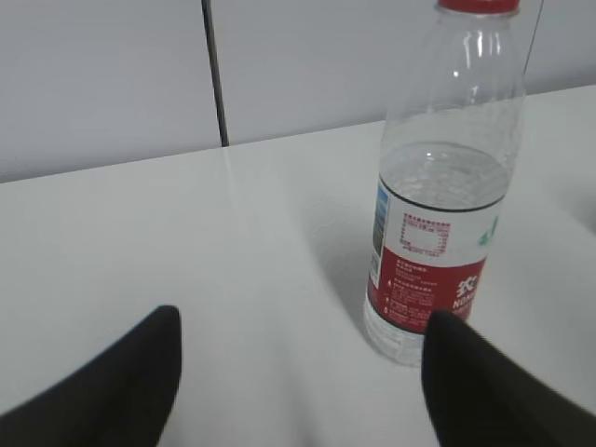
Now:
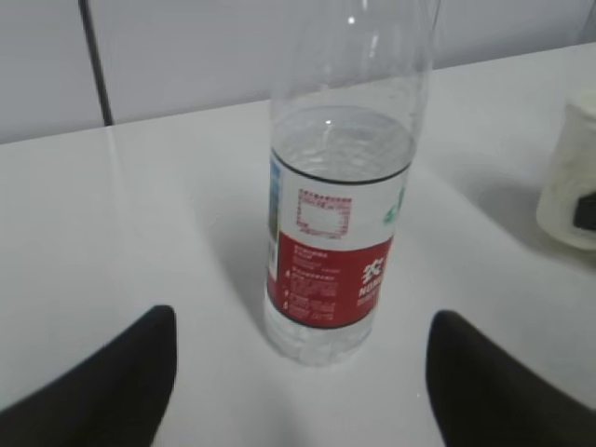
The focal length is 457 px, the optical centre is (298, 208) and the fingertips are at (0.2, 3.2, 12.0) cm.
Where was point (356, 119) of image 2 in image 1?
[455, 155]
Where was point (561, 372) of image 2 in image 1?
out of view
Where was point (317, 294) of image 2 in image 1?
[415, 303]
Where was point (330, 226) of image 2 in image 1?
[429, 245]
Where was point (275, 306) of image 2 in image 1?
[375, 310]
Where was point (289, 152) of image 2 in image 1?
[394, 180]
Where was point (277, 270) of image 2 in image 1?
[380, 279]
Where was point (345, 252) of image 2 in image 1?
[443, 269]
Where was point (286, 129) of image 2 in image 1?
[392, 160]
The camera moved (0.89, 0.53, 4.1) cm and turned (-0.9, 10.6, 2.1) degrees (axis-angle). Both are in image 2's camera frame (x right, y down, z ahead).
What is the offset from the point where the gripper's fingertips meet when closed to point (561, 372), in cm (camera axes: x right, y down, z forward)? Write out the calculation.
Same point in image 1: out of view, so can't triangulate
Depth ~ 24.6 cm
Right of the camera ~ 14.0 cm
Down from the camera ~ 8.7 cm
Offset = (right, down, depth) - fingertips = (14.0, 8.7, 24.6) - (0.2, 3.2, 12.0) = (13.8, 5.5, 12.6) cm
Would the fingertips close on that exact spot? no
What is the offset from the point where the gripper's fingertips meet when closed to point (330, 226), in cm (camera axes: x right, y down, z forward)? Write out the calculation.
Same point in image 1: (429, 245)
Lens distortion: small
With the camera's turn undone = (429, 245) rotated by (0.9, -10.6, -2.1) degrees = (342, 233)
Parallax in x = 342 - 330 = 12 px
Pixels from centre = 342 - 298 = 44 px
Depth = (focal length * move right - pixels from centre * move ahead) / parallax = (457 * 0.89 - 44 * 4.1) / 12 = (406.73 - 180.4) / 12 = 226.33 / 12 = 18.9 cm
Right of the camera = (x - centre x) * depth / focal length = (330 - 298) * 18.9 / 457 = 1.3 cm
Down from the camera = (y - centre y) * depth / focal length = (226 - 208) * 18.9 / 457 = 0.7 cm
Offset = (right, down, depth) - fingertips = (1.3, 0.7, 18.9) - (0.2, 3.2, 12.0) = (1.1, -2.5, 6.9) cm
Would the fingertips close on that exact spot? no
